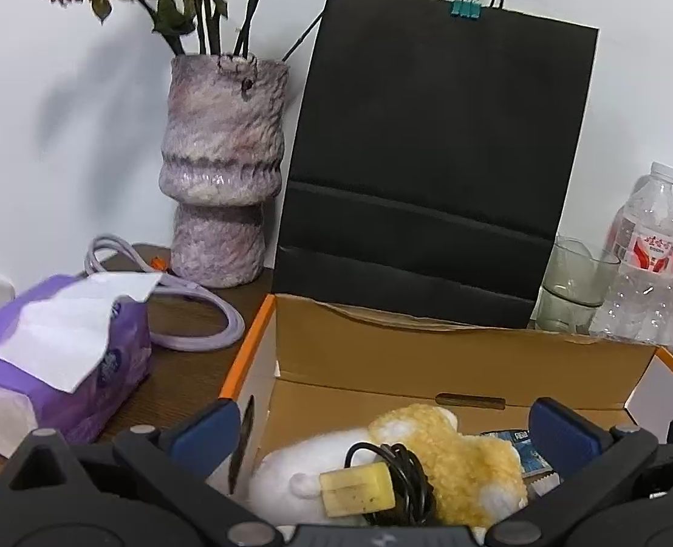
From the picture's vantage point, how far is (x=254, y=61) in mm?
390

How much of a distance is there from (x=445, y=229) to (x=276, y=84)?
8.62 inches

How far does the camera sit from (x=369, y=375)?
33.5cm

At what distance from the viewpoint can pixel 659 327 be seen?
18.01 inches

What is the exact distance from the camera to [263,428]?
0.291m

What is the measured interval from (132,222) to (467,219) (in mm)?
463

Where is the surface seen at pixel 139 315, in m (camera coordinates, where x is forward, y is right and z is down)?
(0.291, -0.136, 0.027)

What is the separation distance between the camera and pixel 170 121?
1.391ft

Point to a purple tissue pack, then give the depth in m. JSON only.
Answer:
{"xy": [47, 361], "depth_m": 0.208}

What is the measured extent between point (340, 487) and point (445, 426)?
0.222ft

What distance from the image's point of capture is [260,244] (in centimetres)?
50.9

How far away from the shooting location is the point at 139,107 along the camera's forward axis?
1.794 feet

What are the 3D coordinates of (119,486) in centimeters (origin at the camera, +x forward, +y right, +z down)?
(8.3, -4.9, 4.5)

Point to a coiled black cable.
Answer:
(418, 487)

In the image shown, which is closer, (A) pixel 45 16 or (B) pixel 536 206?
(B) pixel 536 206

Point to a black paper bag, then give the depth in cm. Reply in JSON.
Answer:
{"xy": [436, 149], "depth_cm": 38.8}

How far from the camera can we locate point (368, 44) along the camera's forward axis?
0.373 meters

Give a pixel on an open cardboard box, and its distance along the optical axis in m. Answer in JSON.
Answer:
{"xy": [449, 354], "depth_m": 0.322}

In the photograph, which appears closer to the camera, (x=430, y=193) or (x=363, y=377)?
(x=363, y=377)

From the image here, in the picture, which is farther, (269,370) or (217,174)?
(217,174)

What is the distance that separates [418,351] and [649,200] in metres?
0.335
